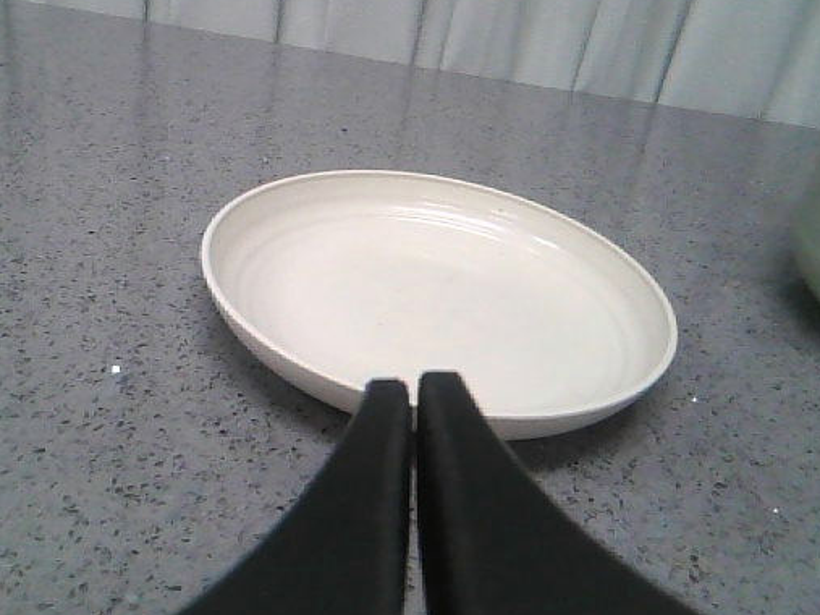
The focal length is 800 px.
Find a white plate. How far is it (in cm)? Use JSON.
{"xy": [427, 285], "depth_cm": 36.2}
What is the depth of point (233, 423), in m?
0.271
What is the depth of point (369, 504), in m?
0.082
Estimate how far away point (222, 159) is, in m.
0.476
